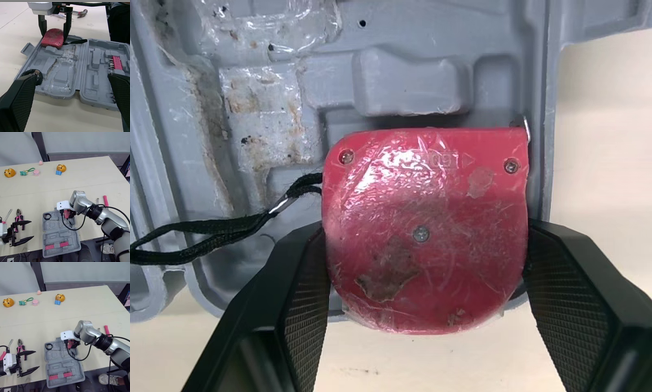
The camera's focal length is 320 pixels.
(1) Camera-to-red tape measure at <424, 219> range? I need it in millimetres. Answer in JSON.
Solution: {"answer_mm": 87}
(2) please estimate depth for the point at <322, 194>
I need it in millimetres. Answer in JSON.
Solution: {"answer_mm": 92}
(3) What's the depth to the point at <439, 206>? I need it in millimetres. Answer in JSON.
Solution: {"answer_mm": 87}
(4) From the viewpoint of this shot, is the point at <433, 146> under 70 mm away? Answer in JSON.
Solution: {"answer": false}
